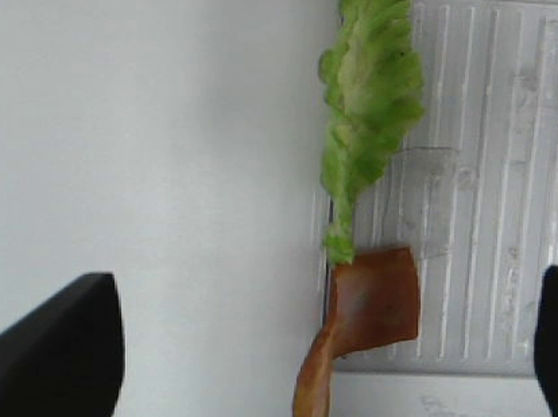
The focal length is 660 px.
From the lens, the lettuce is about 27 centimetres away.
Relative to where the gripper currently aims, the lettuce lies 2 centimetres to the right and 0 centimetres up.
